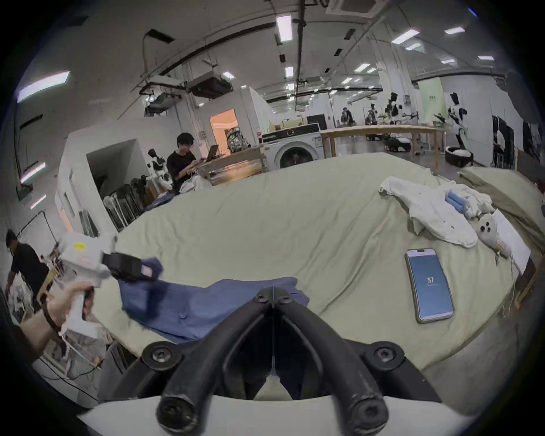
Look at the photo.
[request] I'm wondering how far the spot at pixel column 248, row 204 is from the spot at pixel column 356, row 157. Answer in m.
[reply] 0.808
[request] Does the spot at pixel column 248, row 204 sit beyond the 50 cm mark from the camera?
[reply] yes
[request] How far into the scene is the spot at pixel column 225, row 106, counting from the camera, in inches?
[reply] 212.8
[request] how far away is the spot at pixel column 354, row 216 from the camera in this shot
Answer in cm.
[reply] 40.1
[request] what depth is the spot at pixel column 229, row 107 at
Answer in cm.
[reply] 542.7
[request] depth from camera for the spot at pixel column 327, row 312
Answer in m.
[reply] 0.220
